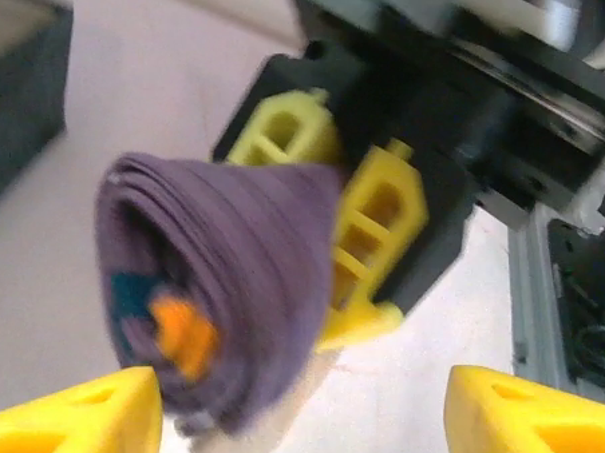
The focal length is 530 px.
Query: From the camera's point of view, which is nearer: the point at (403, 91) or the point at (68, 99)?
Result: The point at (403, 91)
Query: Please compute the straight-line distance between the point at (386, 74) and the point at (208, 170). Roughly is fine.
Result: 6 centimetres
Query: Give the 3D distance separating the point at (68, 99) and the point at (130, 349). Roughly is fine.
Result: 40 centimetres
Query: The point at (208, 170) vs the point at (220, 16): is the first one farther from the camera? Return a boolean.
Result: False
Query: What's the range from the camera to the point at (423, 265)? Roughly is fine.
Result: 13 centimetres
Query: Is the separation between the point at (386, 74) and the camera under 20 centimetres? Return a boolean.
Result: True
